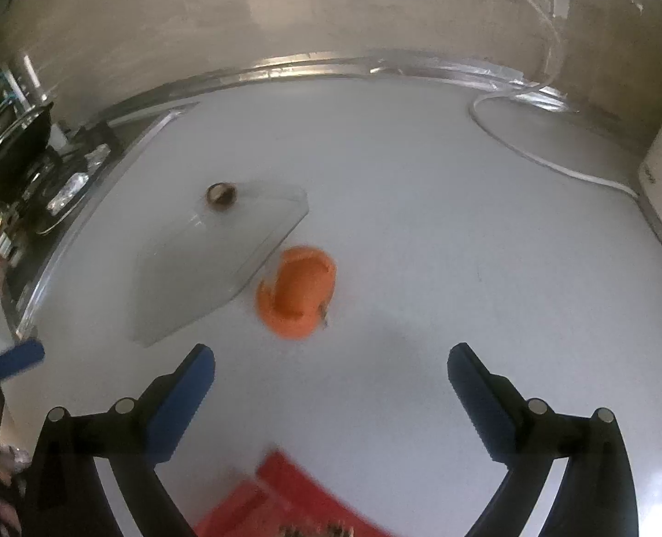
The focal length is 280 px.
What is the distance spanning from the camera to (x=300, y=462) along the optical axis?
0.115 m

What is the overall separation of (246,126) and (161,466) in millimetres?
329

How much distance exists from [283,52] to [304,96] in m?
0.115

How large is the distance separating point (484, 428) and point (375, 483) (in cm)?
6.9

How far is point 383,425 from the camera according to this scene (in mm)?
121

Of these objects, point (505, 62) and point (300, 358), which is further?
point (505, 62)

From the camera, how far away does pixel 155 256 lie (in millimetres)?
200

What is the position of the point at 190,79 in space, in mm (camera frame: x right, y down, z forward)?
(-264, -353, 396)

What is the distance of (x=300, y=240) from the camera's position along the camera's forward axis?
18.5 centimetres

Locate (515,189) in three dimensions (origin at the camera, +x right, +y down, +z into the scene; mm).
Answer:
(147, -62, 186)

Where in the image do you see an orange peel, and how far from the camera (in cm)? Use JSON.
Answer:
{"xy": [297, 291], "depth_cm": 13.5}

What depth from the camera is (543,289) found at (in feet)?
0.465

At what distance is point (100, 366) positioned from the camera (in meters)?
0.153

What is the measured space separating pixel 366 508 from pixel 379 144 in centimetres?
26.2

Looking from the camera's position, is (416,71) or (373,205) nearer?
(373,205)

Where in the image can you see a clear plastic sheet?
(221,259)

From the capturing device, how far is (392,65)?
0.301 metres

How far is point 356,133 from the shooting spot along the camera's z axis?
0.245m

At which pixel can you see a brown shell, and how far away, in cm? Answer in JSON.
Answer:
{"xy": [221, 193], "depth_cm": 20.3}
